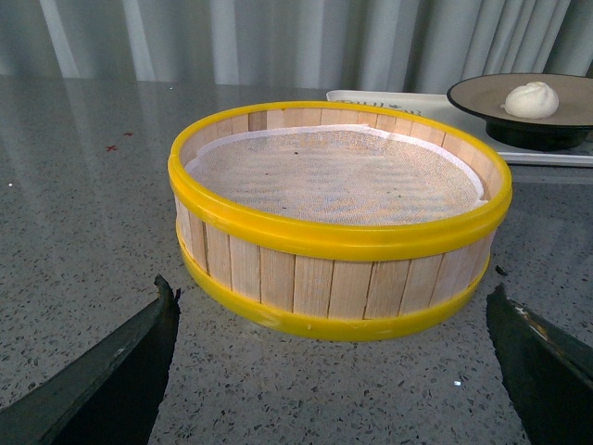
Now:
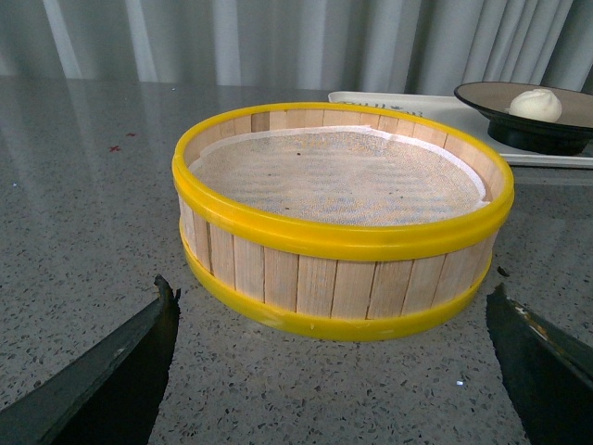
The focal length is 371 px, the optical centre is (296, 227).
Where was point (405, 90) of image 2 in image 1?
[404, 88]
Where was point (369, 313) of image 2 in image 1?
[366, 313]
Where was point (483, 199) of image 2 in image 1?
[481, 198]
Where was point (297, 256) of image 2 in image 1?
[294, 256]
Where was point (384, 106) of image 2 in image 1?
[382, 104]
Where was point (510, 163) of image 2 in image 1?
[508, 162]
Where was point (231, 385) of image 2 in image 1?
[227, 386]
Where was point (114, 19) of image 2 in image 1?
[111, 17]
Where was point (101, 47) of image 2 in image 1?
[98, 46]
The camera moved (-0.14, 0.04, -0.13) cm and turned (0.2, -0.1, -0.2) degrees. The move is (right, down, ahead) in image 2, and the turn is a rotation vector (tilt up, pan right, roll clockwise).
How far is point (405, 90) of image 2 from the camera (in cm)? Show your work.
In image 1: (404, 88)
Lens distortion: small
With the camera's turn undone = (404, 88) rotated by (-0.2, 0.1, 0.2) degrees = (405, 90)
Shift in x = 405 - 405 = 0 px, too small to triangulate
Estimated depth ≈ 72.4 cm
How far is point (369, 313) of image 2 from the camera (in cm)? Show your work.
In image 1: (366, 313)
Lens distortion: small
With the camera's turn undone = (366, 313) rotated by (-0.2, 0.1, 0.2) degrees = (366, 315)
Shift in x = 366 - 369 = -3 px, too small to triangulate
Estimated depth ≈ 18.5 cm
